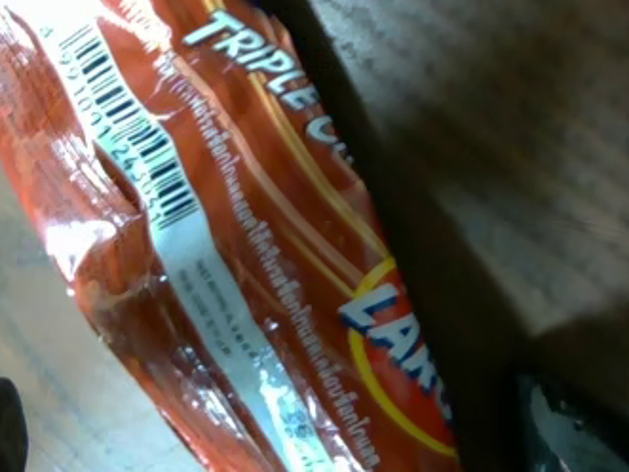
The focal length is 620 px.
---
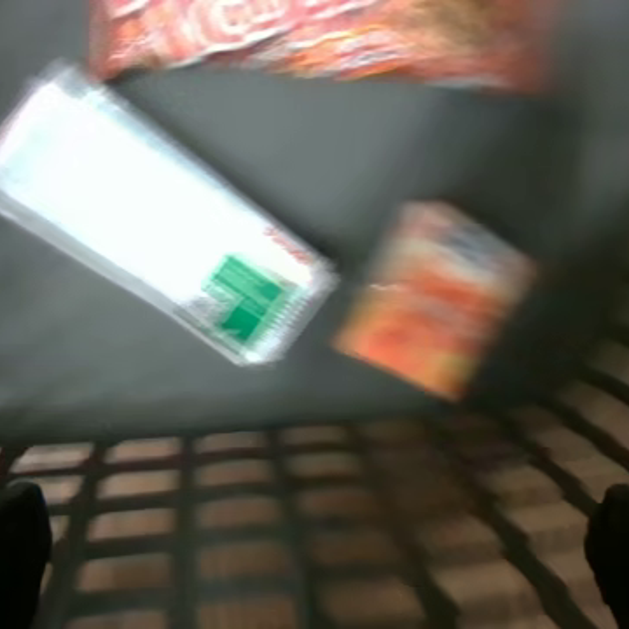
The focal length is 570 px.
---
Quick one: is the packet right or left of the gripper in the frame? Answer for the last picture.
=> right
